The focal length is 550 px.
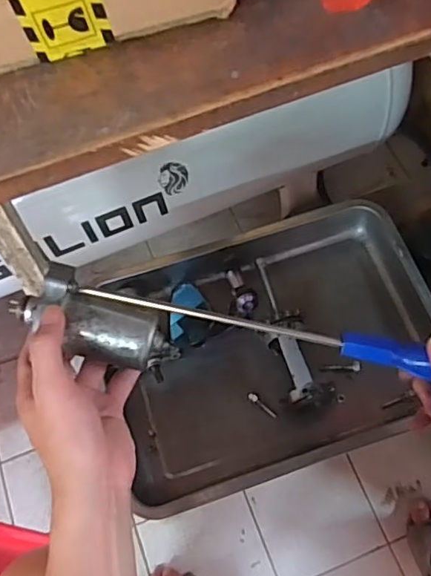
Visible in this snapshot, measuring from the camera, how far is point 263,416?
617 mm

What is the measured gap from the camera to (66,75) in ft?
1.165

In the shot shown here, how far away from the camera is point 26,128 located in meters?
0.339

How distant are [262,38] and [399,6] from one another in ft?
0.295

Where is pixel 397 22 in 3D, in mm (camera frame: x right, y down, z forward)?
(113, -162, 351)

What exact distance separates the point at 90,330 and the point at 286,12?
247mm

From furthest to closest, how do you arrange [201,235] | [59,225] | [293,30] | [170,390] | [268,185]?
[201,235] > [268,185] > [59,225] > [170,390] > [293,30]

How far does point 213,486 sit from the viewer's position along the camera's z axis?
57.0cm

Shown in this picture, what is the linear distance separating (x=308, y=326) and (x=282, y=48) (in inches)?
15.10

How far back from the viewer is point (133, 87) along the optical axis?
0.341 m

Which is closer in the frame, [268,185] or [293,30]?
[293,30]

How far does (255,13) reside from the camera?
0.364 metres

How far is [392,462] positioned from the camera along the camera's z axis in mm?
943

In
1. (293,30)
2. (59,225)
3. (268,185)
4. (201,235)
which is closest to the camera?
(293,30)

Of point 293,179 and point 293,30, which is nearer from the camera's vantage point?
point 293,30

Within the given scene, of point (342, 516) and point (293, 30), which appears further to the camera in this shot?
point (342, 516)

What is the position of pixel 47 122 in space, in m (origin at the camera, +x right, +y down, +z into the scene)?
(-0.095, -0.094, 0.339)

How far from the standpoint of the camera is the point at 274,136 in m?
0.891

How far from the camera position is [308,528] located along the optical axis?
0.913 meters

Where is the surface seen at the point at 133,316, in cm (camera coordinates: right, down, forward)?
(-6.0, 2.2, 41.3)

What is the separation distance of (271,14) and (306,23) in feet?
0.078

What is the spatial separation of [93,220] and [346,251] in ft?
1.269

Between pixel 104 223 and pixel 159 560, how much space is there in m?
0.566
